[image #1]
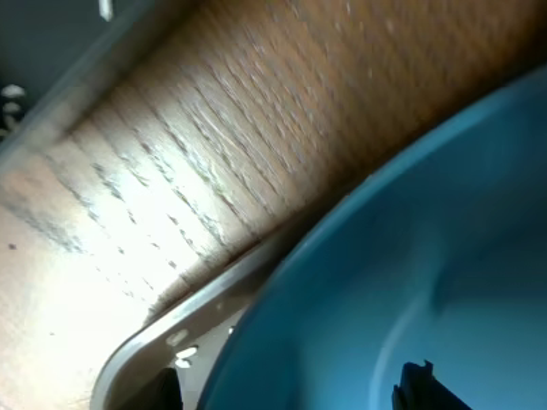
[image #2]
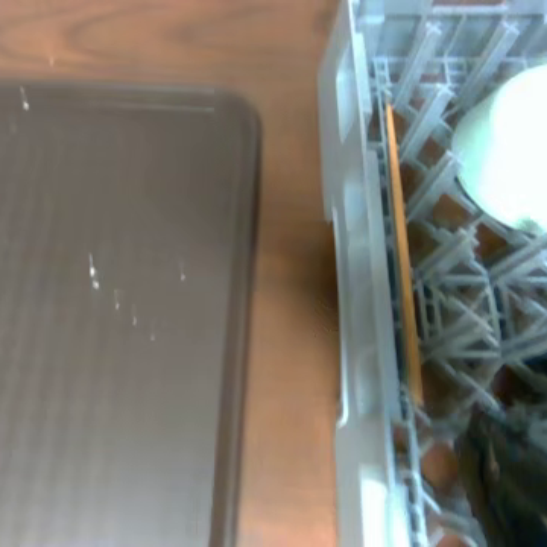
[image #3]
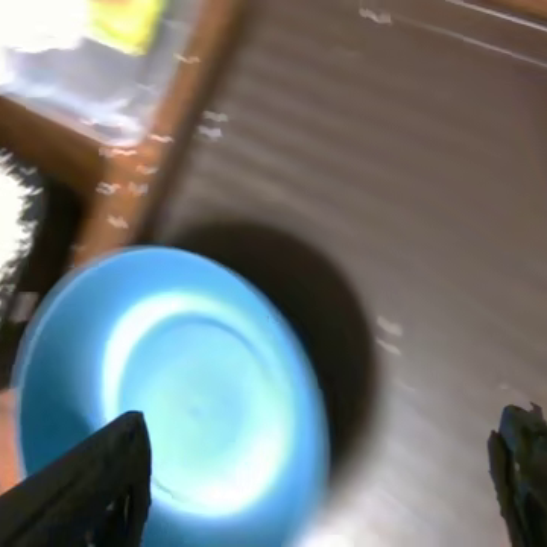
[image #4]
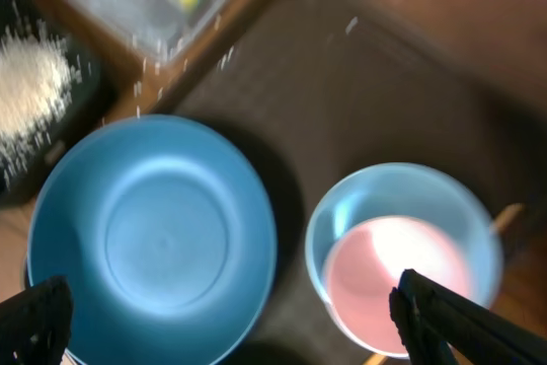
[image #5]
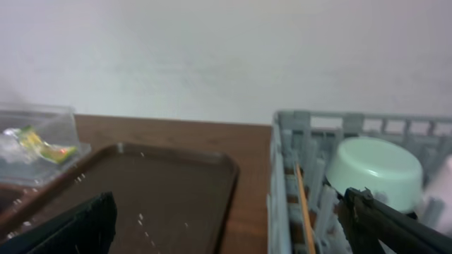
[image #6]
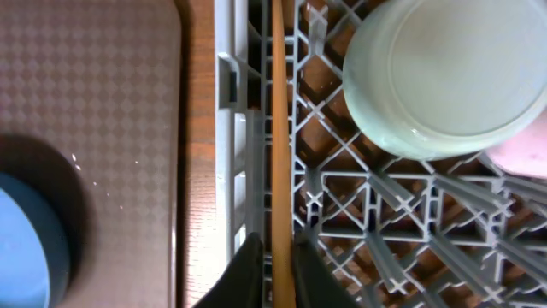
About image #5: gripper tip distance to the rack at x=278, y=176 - 18.3 centimeters
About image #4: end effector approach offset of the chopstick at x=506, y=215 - 15.0 centimeters
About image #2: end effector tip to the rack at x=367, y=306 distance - 20.7 centimeters
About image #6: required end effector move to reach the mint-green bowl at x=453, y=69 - 9.6 centimeters to the right, 5.1 centimeters up, 7.9 centimeters forward
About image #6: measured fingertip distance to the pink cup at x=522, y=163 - 19.1 centimeters
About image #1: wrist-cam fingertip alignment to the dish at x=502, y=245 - 5.6 centimeters to the right, 2.4 centimeters up
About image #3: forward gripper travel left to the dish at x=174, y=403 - 18.5 centimeters
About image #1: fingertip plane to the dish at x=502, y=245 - 3.0 centimeters
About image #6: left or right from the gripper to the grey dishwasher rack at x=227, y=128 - left
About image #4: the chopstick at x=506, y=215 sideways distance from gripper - 21.7 centimeters to the right
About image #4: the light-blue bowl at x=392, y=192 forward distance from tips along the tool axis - 14.5 centimeters
